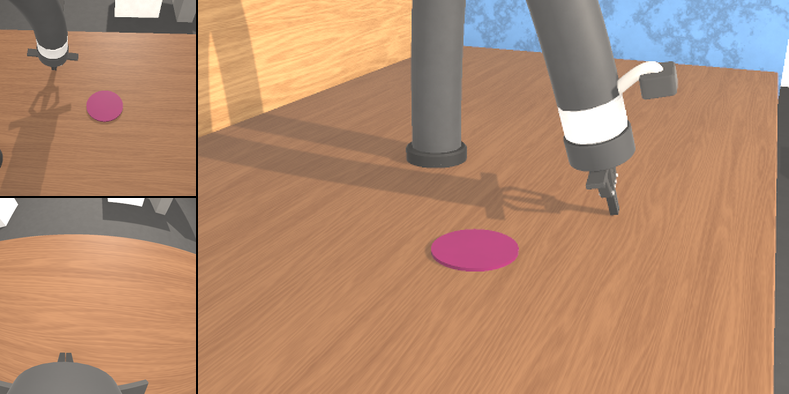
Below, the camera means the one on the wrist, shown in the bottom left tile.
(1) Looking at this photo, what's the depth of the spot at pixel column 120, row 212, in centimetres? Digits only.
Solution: 116.1
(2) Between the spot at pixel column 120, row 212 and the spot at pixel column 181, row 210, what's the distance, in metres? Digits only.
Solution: 1.052
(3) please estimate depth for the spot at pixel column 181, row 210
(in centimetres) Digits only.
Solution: 128.7
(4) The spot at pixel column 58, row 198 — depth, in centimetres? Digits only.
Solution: 120.0
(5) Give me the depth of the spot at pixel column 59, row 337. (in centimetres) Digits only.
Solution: 15.1
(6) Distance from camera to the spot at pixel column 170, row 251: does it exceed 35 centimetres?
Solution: No.
